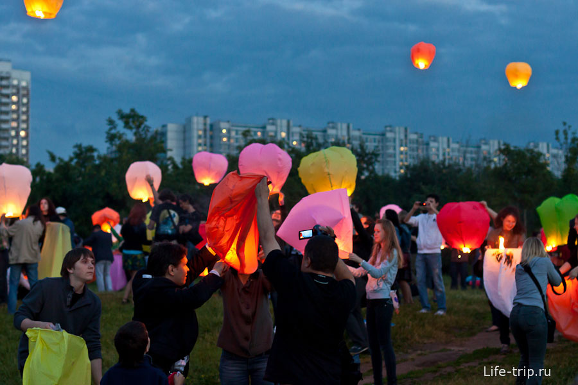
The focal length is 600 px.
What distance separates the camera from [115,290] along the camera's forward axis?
15.1 meters

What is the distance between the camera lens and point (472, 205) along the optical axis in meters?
9.19

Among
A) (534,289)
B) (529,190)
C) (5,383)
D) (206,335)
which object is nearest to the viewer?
(534,289)

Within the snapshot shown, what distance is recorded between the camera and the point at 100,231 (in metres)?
13.2

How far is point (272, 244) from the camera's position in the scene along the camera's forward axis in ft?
12.3

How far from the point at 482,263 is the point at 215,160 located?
656 cm

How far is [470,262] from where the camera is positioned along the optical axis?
2342 cm

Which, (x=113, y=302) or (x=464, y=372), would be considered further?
(x=113, y=302)

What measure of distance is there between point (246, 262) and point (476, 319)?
7579mm

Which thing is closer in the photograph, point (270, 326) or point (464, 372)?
point (270, 326)

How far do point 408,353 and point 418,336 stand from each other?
2.29 feet

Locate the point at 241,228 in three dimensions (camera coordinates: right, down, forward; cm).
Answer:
(-35, 27, 446)

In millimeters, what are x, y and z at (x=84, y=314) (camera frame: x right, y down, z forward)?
(-1516, 902, 4426)

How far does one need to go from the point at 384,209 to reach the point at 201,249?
8.89 meters

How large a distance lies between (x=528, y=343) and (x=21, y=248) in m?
7.58

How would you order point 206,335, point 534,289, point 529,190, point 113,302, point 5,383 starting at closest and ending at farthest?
point 534,289
point 5,383
point 206,335
point 113,302
point 529,190

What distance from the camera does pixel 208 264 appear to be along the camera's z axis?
4.68 m

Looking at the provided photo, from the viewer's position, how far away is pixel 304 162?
327 inches

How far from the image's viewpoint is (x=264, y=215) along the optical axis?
384 cm

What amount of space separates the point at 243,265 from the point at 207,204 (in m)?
15.2

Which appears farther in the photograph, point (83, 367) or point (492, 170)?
point (492, 170)

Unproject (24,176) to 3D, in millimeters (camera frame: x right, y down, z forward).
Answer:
(-4183, -259, 9453)

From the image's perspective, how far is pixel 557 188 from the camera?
26.0m
